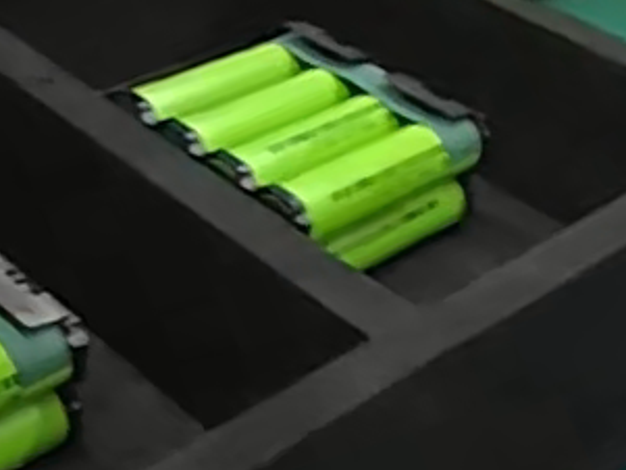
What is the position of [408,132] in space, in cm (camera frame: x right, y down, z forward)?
(4.8, -5.2, 64.1)

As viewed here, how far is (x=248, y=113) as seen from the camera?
64.0 cm

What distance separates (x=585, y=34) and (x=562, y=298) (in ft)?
0.795

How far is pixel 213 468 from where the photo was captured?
0.371 meters

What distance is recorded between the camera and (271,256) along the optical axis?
0.466 meters

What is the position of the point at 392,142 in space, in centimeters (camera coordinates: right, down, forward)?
(3.9, -4.6, 63.4)

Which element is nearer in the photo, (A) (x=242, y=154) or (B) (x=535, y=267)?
(B) (x=535, y=267)

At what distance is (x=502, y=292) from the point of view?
47.5cm

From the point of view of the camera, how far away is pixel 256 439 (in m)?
0.386

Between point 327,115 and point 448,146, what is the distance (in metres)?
0.063

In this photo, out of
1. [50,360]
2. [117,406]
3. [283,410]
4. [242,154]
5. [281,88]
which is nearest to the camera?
[283,410]

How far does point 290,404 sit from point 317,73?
1.017 ft

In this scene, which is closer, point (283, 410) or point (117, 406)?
point (283, 410)

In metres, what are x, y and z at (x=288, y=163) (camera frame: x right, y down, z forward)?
(-0.012, -0.034, 0.601)

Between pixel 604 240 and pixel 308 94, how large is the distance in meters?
0.204

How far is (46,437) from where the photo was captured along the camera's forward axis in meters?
0.492

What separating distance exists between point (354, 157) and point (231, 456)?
0.267m

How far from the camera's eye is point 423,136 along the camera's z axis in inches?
25.10

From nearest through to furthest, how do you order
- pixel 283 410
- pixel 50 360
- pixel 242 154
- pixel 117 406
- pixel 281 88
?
pixel 283 410 < pixel 50 360 < pixel 117 406 < pixel 242 154 < pixel 281 88

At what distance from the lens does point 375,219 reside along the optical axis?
624 millimetres

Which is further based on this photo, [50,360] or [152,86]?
[152,86]

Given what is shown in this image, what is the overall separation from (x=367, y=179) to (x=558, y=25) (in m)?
0.159

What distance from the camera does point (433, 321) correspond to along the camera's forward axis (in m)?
0.455
